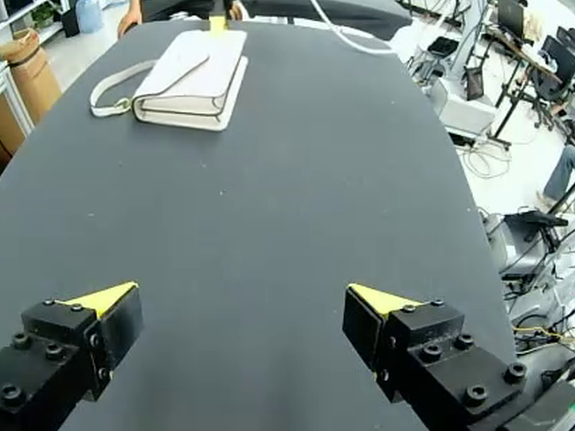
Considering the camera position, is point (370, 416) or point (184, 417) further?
point (370, 416)

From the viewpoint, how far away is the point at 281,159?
36.7cm

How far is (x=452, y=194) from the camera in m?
0.376

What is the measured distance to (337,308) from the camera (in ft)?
0.879

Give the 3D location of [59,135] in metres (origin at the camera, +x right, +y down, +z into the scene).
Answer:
(-0.344, -0.117, 0.343)

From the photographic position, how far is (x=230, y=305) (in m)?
0.256

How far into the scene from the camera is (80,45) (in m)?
2.161

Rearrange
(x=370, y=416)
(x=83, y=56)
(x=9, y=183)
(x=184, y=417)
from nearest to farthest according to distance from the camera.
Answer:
(x=184, y=417) < (x=370, y=416) < (x=9, y=183) < (x=83, y=56)

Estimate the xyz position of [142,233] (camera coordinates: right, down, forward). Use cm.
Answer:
(-14.8, 2.1, 28.1)

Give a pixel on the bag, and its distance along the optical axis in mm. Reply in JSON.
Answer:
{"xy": [194, 79], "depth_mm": 352}

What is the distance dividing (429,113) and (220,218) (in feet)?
1.419

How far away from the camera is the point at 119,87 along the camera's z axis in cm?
42.7

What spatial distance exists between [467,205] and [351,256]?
8.24 inches

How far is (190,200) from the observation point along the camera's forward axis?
0.313m

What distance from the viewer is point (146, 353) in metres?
0.216

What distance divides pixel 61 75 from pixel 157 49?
2.281 m

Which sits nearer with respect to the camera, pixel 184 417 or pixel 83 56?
pixel 184 417
